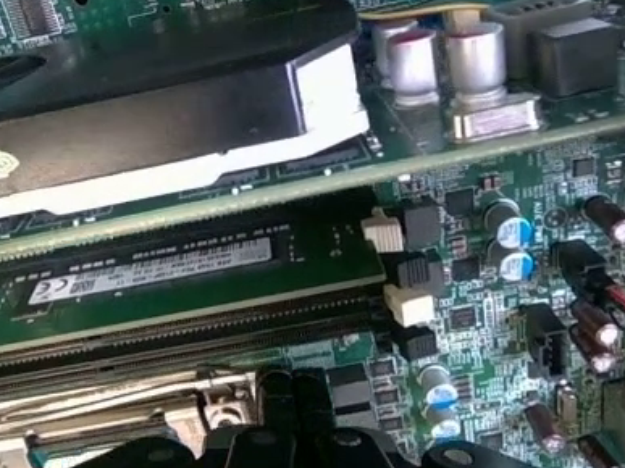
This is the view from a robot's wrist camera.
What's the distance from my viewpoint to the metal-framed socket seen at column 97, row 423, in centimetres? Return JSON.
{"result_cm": 17.0}
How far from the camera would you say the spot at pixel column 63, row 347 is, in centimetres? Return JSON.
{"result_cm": 15.9}
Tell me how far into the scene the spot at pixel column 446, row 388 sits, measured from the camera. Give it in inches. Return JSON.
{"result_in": 6.8}
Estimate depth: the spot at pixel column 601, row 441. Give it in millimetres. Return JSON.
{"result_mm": 197}
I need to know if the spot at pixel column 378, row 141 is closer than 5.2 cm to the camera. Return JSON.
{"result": false}
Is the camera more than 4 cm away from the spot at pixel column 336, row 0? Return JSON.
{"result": true}
